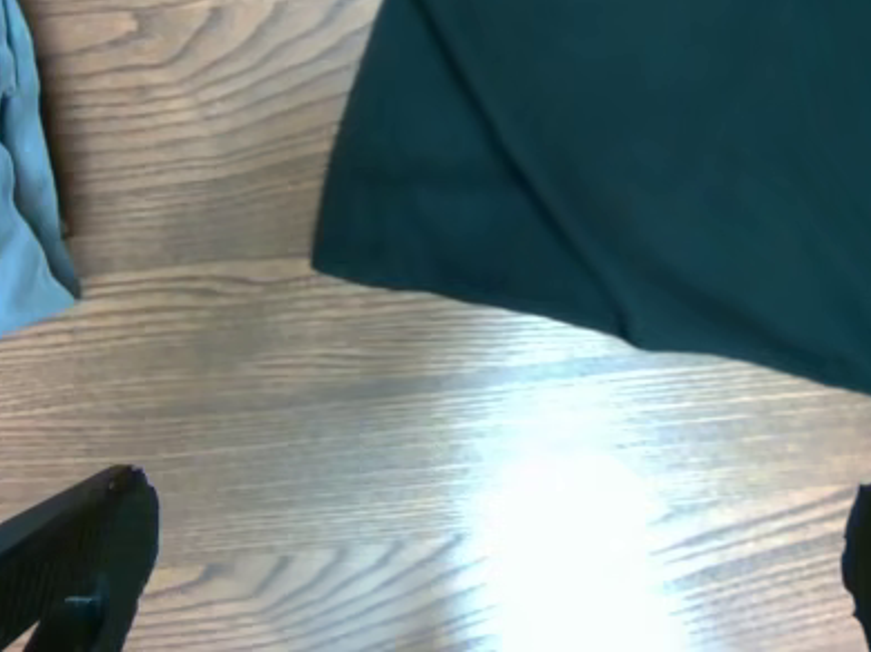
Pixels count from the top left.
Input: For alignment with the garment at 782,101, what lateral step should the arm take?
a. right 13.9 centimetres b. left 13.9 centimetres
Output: a
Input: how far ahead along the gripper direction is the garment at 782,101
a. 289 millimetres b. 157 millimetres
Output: a
